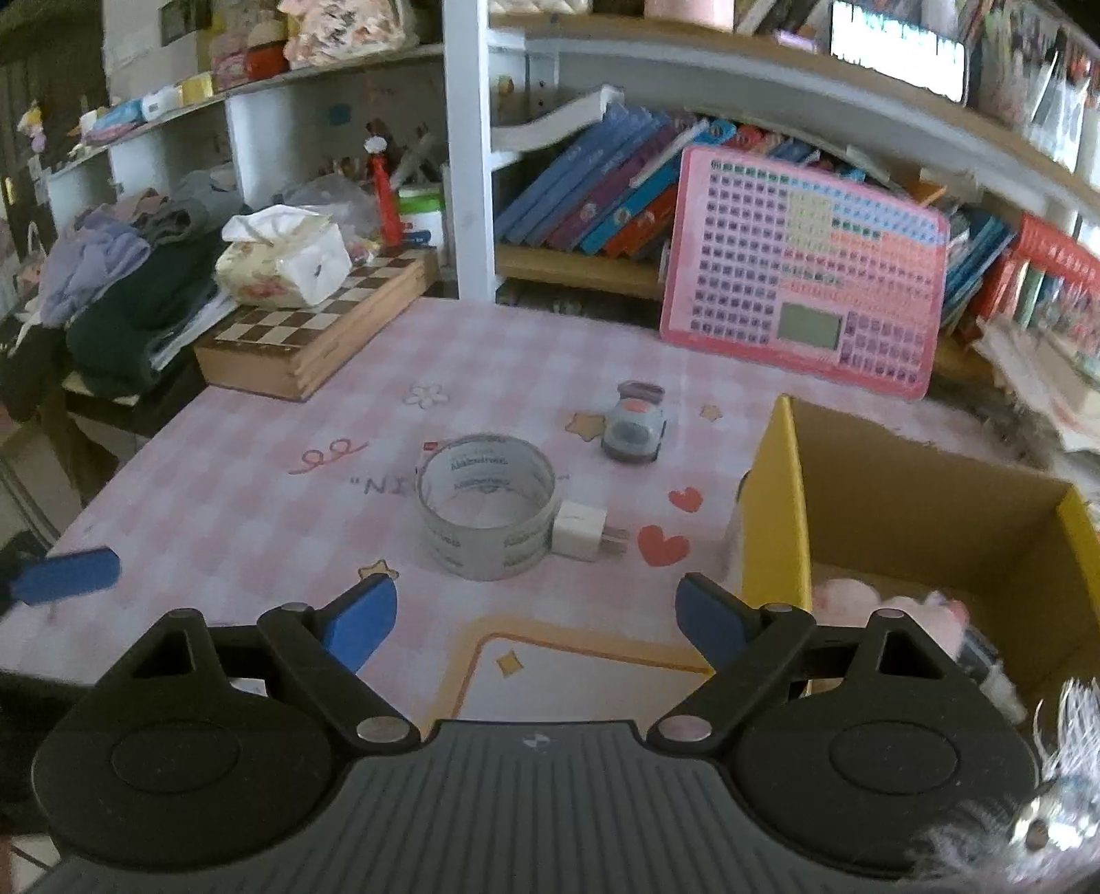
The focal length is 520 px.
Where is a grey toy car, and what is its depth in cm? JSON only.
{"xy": [636, 427], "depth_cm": 35.7}
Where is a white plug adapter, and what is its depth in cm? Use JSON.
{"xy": [581, 533], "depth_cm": 29.5}
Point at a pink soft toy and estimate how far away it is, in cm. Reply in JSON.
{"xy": [853, 599], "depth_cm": 21.4}
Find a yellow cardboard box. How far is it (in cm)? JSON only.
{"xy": [777, 516], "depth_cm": 20.4}
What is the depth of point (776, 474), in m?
0.222
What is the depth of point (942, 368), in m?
0.449
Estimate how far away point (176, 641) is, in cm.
6.9
